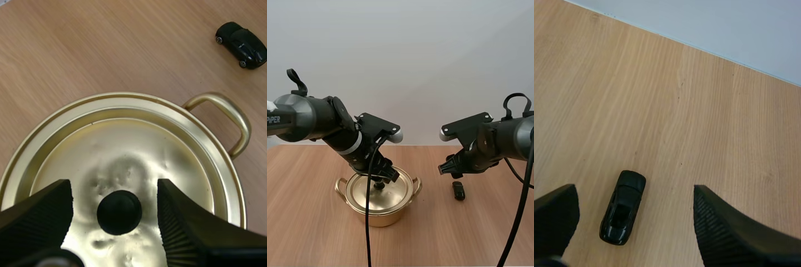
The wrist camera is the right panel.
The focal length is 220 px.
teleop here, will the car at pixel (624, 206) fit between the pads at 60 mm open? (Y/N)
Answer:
Y
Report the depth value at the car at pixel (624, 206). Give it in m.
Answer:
Maybe 0.193 m.
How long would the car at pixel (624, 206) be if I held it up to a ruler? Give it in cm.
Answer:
close to 6.6 cm
